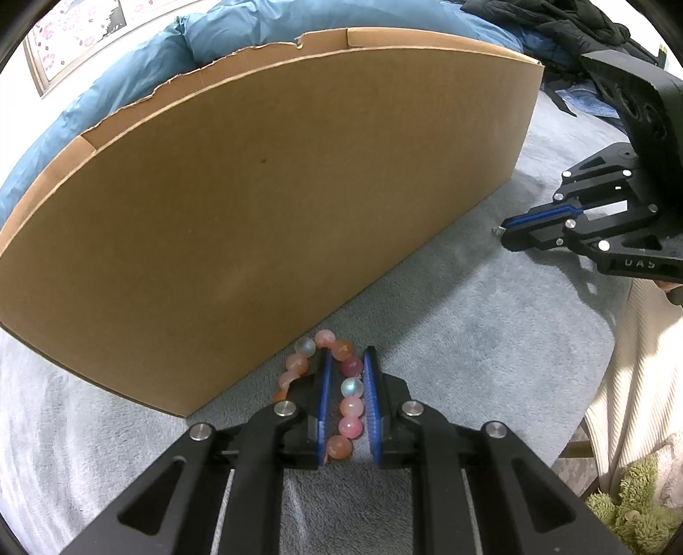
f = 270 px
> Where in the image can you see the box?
<272, 206>
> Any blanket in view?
Yes
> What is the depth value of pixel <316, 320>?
About 5.0 in
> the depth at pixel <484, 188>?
About 6.3 in
